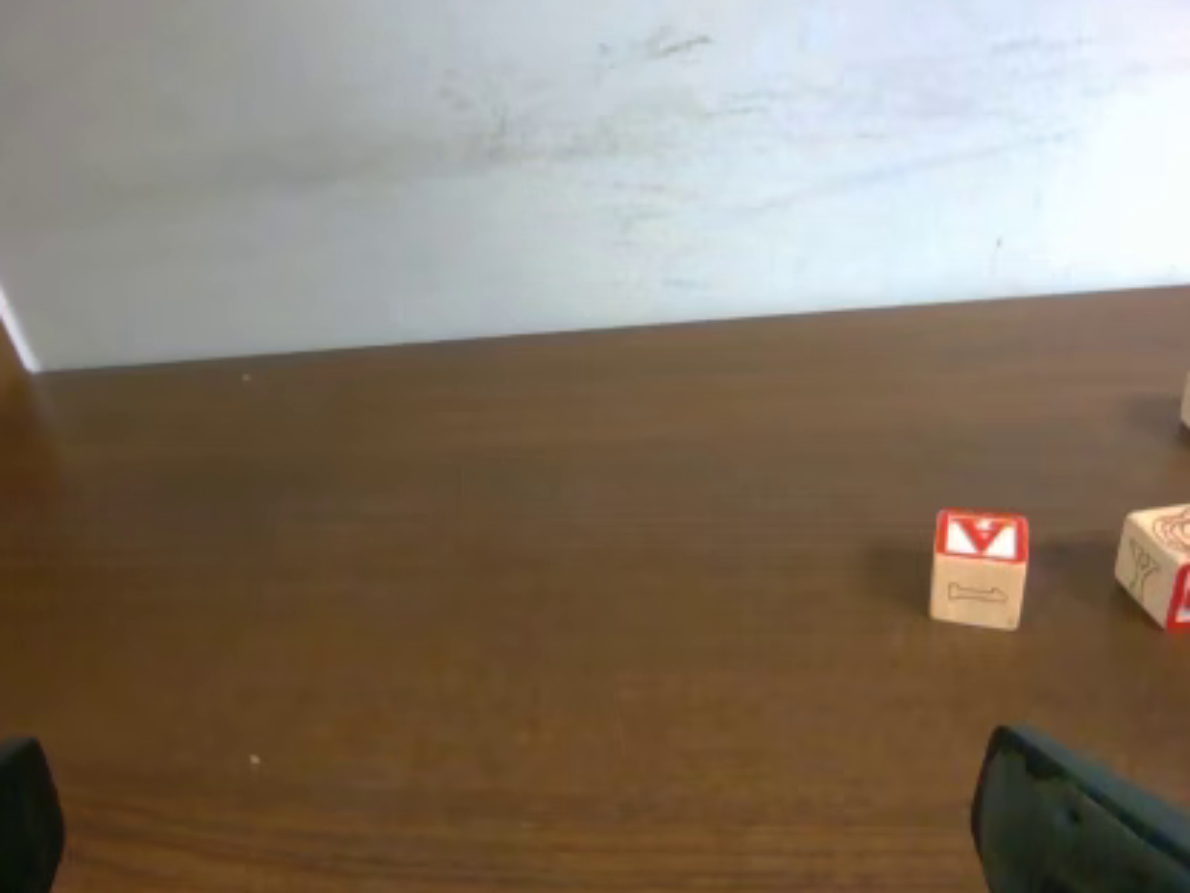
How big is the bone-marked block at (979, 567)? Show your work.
Real span ≈ 4.0 cm
Edges: (975, 624), (983, 515)
Span in pixels = √((983 − 975)² + (624 − 515)²) = 109 px
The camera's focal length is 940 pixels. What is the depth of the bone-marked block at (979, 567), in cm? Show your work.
Depth = focal length × real span ÷ span in pixels = 940 × 4.0 ÷ 109 = 34.5 cm
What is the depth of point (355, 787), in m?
0.321
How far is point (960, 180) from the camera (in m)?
0.549
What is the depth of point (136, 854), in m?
0.312
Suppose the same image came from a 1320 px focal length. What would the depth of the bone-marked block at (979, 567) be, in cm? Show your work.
Depth = focal length × real span ÷ span in pixels = 1320 × 4.0 ÷ 109 = 48.4 cm
